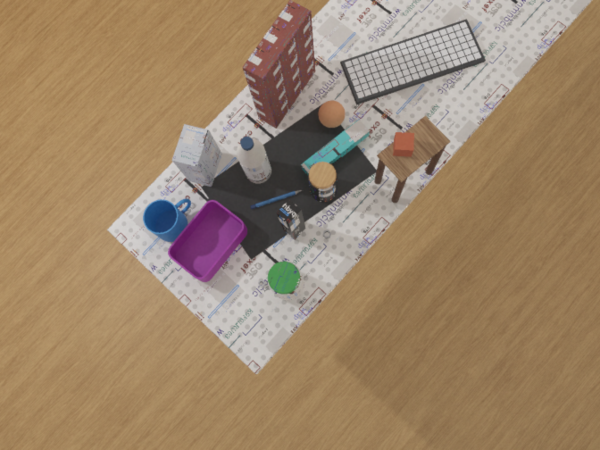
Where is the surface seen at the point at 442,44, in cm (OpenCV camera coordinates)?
(37.8, -48.0, 152.9)

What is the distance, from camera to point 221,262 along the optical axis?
1428mm

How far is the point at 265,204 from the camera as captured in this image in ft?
4.820

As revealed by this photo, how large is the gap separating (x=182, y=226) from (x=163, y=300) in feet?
3.454

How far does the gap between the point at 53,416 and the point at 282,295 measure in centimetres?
152.3

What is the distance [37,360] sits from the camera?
2372mm

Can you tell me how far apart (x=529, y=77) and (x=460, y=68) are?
3.888 ft

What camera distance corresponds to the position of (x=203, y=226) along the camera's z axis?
1.470 m

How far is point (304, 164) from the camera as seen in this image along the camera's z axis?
1460 mm

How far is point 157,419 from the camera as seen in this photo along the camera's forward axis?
228.9 cm

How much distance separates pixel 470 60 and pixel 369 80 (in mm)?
268

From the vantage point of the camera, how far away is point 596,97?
248.1 centimetres

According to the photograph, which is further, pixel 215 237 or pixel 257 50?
pixel 215 237

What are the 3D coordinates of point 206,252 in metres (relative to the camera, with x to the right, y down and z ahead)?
(-0.238, 0.069, 1.454)

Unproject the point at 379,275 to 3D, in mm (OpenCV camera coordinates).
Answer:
(328, 208, 2365)

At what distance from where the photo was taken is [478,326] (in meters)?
2.296

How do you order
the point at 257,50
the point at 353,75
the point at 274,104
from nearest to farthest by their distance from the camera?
the point at 257,50
the point at 274,104
the point at 353,75

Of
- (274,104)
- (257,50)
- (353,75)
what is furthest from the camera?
(353,75)

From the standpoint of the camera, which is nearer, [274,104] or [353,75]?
[274,104]

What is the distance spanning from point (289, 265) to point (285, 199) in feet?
0.757

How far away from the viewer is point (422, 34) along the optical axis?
60.74 inches

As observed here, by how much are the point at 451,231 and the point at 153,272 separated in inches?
54.05
